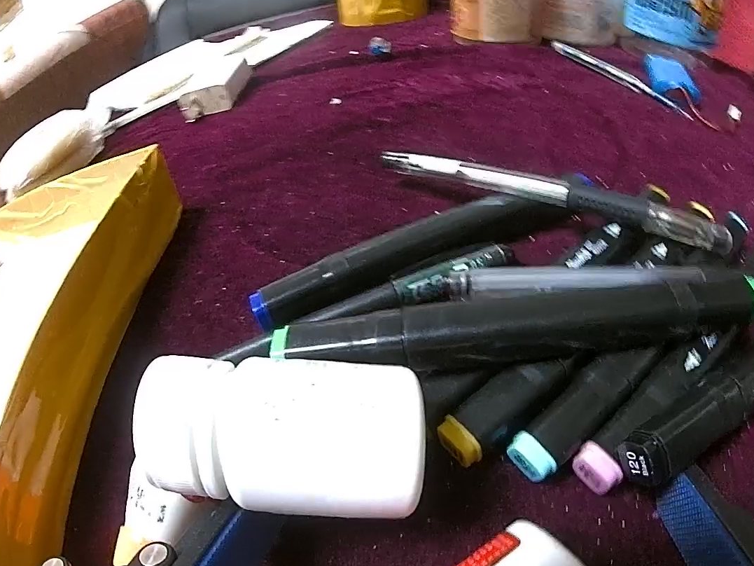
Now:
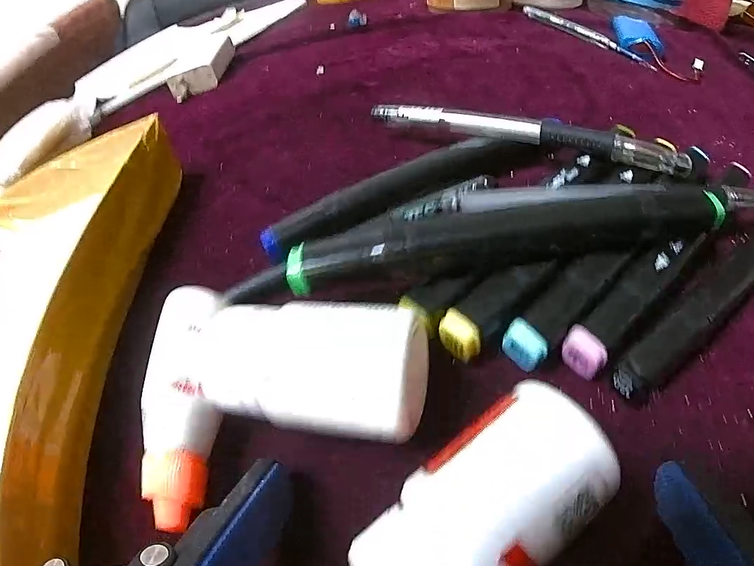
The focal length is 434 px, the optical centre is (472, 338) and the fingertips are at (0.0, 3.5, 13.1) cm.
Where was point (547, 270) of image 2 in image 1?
[563, 368]
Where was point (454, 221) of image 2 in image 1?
[461, 310]
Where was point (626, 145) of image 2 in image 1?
[660, 214]
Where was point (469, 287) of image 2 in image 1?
[475, 385]
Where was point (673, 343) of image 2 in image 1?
[696, 448]
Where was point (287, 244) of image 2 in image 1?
[276, 313]
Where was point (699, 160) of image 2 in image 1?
[738, 233]
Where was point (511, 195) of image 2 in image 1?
[529, 276]
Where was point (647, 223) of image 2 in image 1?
[680, 318]
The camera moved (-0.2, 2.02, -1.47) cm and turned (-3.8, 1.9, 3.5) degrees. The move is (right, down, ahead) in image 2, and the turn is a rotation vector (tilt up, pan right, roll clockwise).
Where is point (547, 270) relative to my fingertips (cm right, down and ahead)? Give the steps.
In image 1: (563, 368)
Lens distortion: small
With the camera's turn undone = (563, 368) rotated by (3.8, -1.9, -3.5) degrees = (549, 334)
Disparity in y = 334 - 270 = 64 px
Pixels from centre = 334 - 338 = -4 px
Depth = (focal length * move down - pixels from centre * move ahead) / disparity = (434 * 2.02 - (-4) * (-1.47)) / 64 = (876.68 - 5.88) / 64 = 870.8 / 64 = 13.6 cm
Right of the camera = (x - centre x) * depth / focal length = (547 - 472) * 13.6 / 434 = 2.4 cm
Down from the camera = (y - centre y) * depth / focal length = (270 - 338) * 13.6 / 434 = -2.1 cm
From the fingertips = (right, down, depth) - fingertips = (2.4, -2.1, 13.6) - (0.0, 3.5, 13.1) = (2.4, -5.6, 0.5) cm
Is that point where the fingertips would close? no
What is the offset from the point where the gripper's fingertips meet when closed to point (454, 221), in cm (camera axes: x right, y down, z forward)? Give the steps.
In image 1: (461, 310)
Lens distortion: small
With the camera's turn undone = (461, 310) rotated by (3.8, -1.9, -3.5) degrees = (444, 282)
Disparity in y = 282 - 221 = 61 px
Pixels from centre = 282 - 338 = -56 px
Depth = (focal length * move down - pixels from centre * move ahead) / disparity = (434 * 2.02 - (-56) * (-1.47)) / 61 = (876.68 - 82.32) / 61 = 794.36 / 61 = 13.0 cm
Right of the camera = (x - centre x) * depth / focal length = (454 - 472) * 13.0 / 434 = -0.5 cm
Down from the camera = (y - centre y) * depth / focal length = (221 - 338) * 13.0 / 434 = -3.5 cm
From the fingertips = (right, down, depth) - fingertips = (-0.5, -3.5, 13.0) - (0.0, 3.5, 13.1) = (-0.5, -7.0, -0.1) cm
Is that point where the fingertips would close? no
